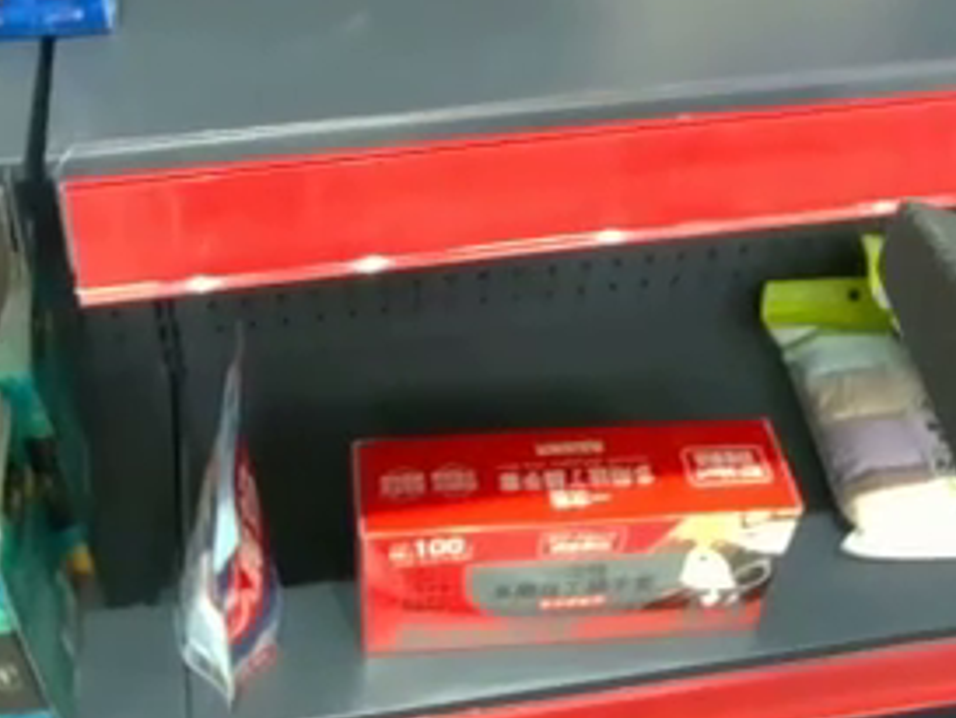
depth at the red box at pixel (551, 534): 62.0 cm
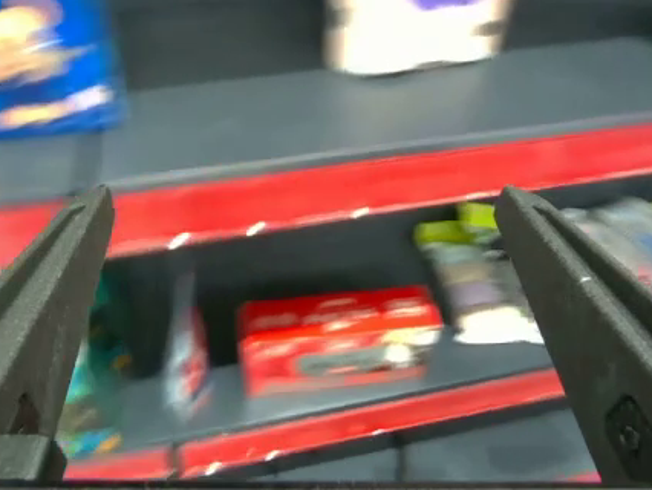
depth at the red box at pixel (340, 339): 61.3 cm
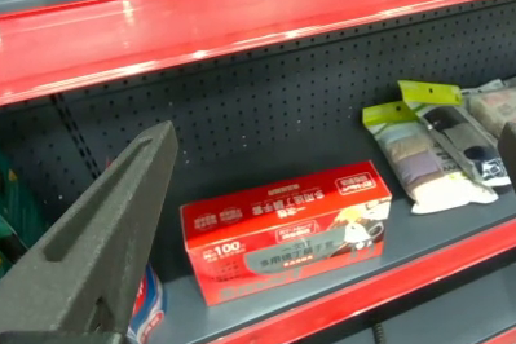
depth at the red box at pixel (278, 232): 47.2 cm
